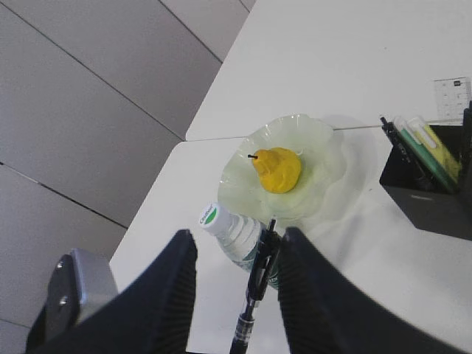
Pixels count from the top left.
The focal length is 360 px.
how much left or right till im lined up with the yellow pear
I need it in centimeters.
Answer: right 7.3
how much left or right till im lined up with the bottle
I need it in centimeters.
Answer: right 0.7
Along the approach axis only, how far from the fingertips to the bottle? I need it in centimeters. Number only.
Answer: 23.1
The yellow pear: still ahead of the fingertips after they advance 20 centimeters in the direction they face? Return a boolean.
Answer: True
